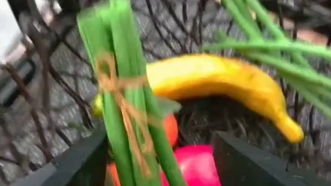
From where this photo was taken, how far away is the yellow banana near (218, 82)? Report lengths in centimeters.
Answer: 21.8 centimeters
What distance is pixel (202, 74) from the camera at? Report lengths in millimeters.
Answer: 213 millimeters
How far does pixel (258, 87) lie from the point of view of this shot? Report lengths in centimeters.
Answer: 22.0 centimeters
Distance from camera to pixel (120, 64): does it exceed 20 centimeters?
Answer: no
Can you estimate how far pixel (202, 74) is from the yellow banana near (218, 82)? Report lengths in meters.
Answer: 0.017 meters
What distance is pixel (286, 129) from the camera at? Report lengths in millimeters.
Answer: 221 millimeters
